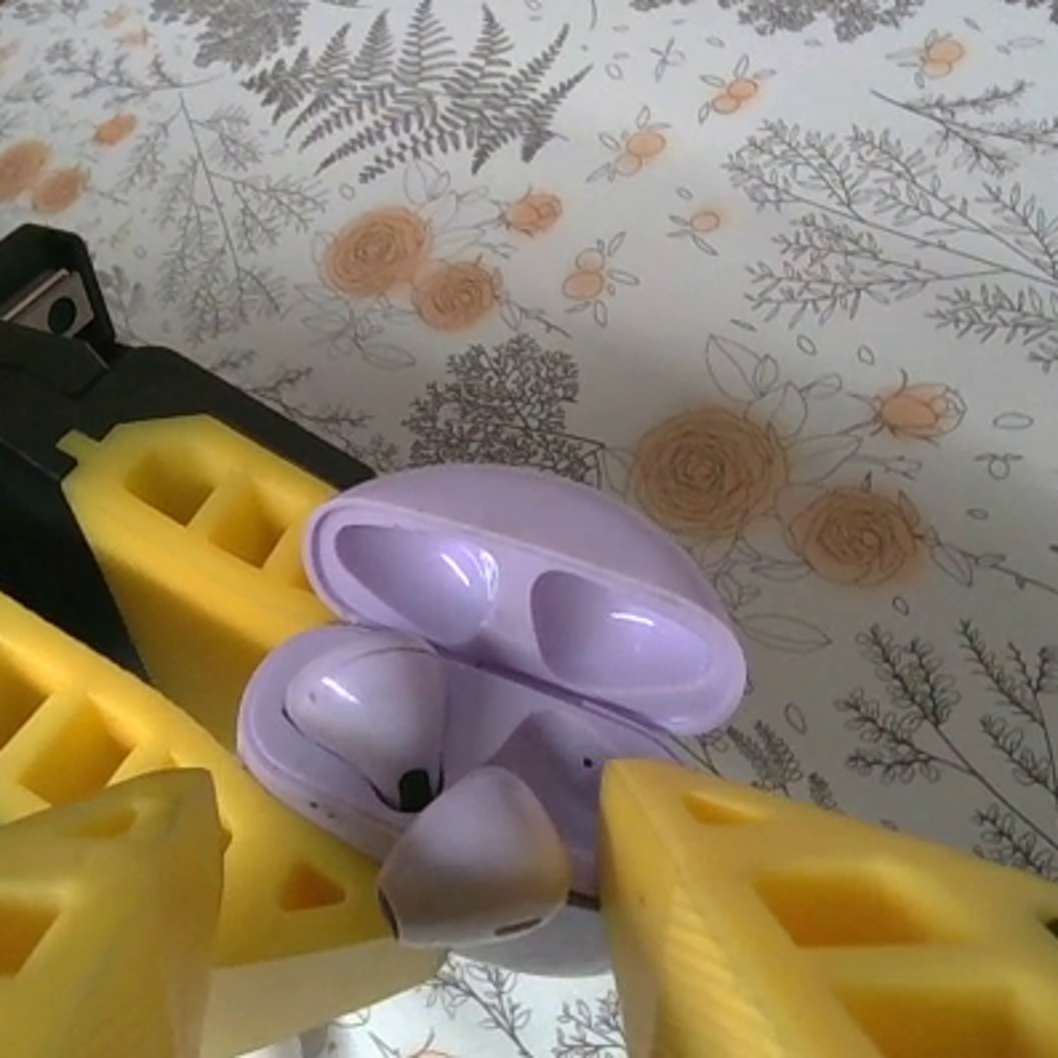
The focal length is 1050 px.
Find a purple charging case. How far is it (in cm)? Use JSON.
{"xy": [584, 638], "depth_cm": 10.5}
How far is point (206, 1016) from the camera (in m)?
0.098
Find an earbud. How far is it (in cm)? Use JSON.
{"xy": [478, 872], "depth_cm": 9.1}
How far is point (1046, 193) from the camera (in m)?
0.287
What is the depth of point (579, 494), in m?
0.106
